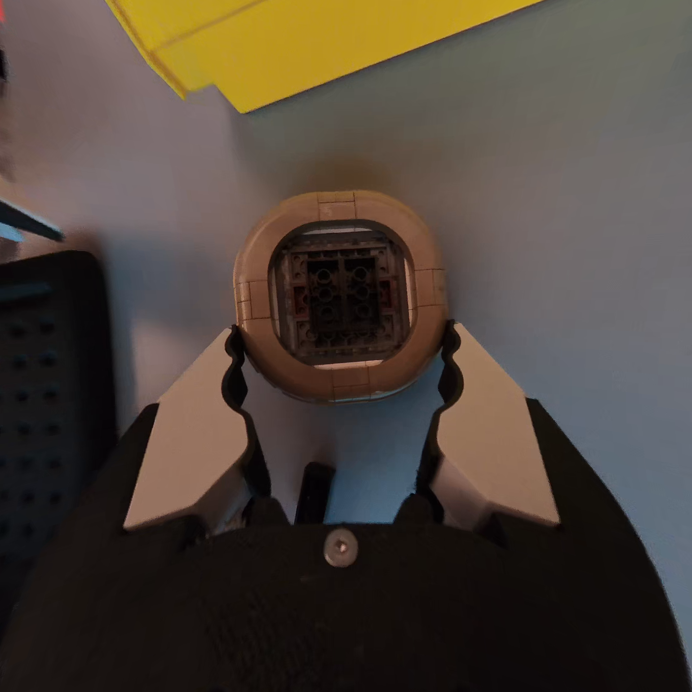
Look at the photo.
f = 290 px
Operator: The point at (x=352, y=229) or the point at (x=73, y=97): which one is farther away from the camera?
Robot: My answer is the point at (x=73, y=97).
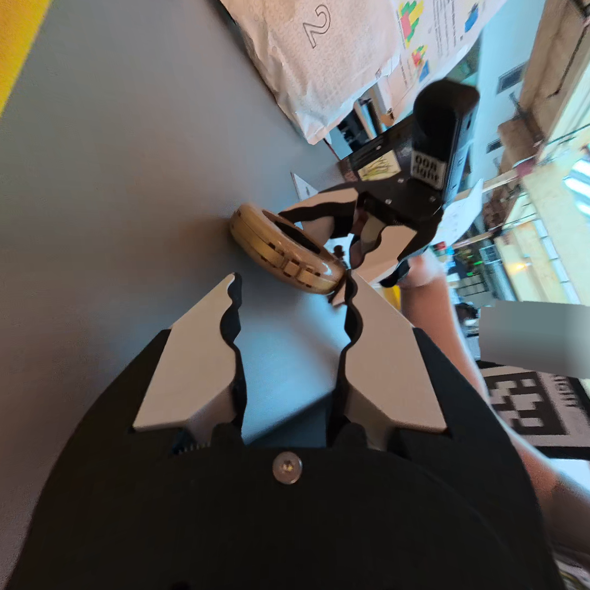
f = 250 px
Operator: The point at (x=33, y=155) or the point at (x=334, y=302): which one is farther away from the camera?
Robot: My answer is the point at (x=334, y=302).
